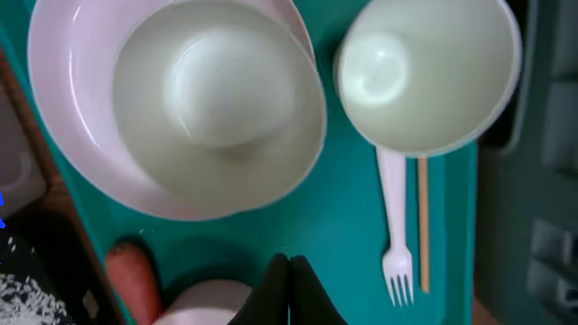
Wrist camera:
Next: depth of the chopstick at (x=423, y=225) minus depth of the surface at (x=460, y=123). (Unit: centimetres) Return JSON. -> {"estimate_cm": 10.1}
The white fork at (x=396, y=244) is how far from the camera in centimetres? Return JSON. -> {"estimate_cm": 24.0}
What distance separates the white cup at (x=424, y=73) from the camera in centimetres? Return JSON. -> {"estimate_cm": 18.7}
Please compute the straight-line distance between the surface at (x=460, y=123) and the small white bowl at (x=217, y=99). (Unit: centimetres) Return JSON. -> {"estimate_cm": 15.0}
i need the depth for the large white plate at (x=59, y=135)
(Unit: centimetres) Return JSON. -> {"estimate_cm": 20.0}
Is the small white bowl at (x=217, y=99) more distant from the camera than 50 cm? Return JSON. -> {"estimate": false}
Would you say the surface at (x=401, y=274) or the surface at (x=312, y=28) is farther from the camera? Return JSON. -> {"estimate": "surface at (x=401, y=274)"}
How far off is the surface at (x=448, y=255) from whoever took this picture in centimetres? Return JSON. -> {"estimate_cm": 25.1}
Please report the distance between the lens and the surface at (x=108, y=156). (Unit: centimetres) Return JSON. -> {"estimate_cm": 21.6}
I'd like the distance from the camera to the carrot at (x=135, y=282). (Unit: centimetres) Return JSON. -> {"estimate_cm": 23.0}
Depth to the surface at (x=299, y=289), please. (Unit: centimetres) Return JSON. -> {"estimate_cm": 7.0}
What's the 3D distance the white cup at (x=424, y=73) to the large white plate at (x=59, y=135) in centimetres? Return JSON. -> {"estimate_cm": 24.9}
